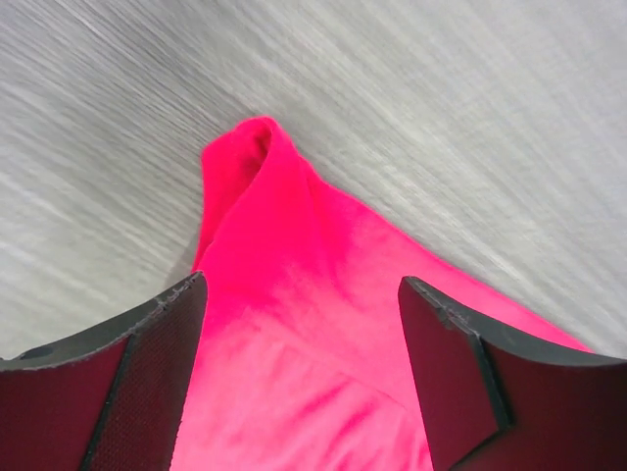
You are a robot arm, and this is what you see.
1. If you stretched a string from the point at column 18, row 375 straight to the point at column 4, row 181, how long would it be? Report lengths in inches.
Best guess: 6.3 inches.
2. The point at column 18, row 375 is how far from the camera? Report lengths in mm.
The depth is 52 millimeters.
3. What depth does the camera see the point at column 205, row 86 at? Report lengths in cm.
18.7 centimeters from the camera.
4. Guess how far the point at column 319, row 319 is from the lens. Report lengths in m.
The depth is 0.224 meters.
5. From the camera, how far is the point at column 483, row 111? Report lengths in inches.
Depth: 9.2 inches.
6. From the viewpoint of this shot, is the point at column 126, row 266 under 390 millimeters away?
Yes.
